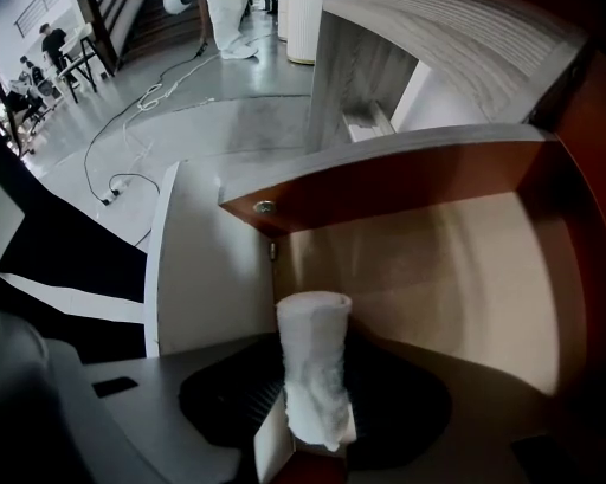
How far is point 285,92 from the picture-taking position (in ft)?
1.98

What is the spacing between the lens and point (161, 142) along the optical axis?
2.125ft

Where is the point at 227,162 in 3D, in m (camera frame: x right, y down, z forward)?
(-0.363, -0.379, 0.791)

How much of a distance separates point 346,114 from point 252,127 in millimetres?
397

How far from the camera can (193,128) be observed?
63.7 centimetres

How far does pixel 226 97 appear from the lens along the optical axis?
1.872ft

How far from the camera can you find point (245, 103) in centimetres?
59.2

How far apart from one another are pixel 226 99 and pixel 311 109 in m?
0.34

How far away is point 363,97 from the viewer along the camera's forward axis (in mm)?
549

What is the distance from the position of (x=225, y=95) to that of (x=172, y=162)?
1.439 ft

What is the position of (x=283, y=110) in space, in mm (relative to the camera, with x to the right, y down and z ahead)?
(-87, -542, 644)

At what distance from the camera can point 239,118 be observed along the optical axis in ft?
2.13

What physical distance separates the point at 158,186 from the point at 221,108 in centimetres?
45.3

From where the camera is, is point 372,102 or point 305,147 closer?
point 372,102

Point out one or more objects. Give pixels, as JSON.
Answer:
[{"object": "open desk drawer", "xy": [443, 264]}, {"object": "small white roll", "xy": [310, 335]}]

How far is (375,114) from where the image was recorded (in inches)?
22.30

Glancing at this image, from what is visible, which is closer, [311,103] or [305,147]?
[311,103]

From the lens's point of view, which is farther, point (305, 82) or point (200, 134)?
point (200, 134)
